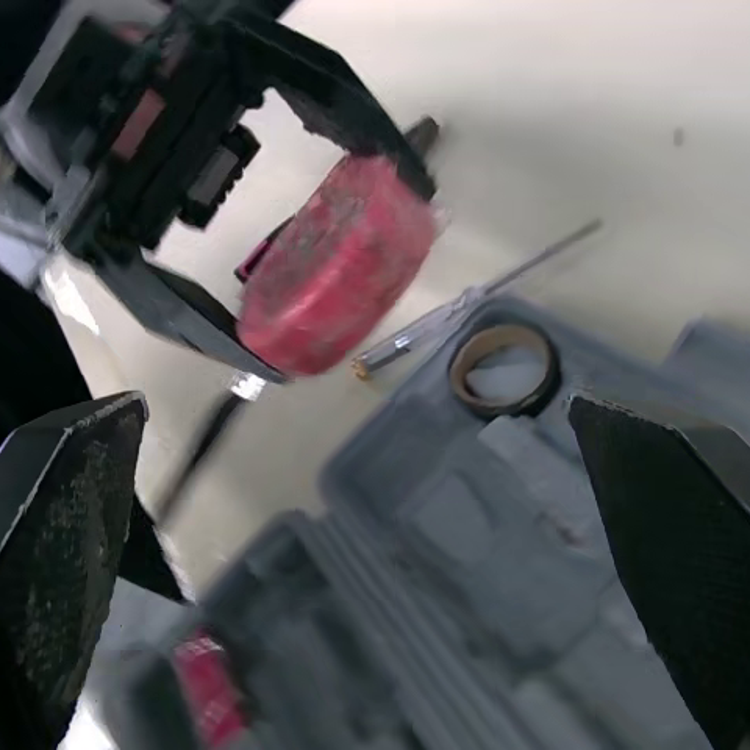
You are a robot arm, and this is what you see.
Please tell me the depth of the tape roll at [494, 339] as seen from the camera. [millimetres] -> 254 mm
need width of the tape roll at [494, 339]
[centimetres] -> 4.3 cm
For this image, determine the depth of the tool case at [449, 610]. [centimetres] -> 20.7 cm
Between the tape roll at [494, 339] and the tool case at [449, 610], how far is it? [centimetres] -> 10.9 cm
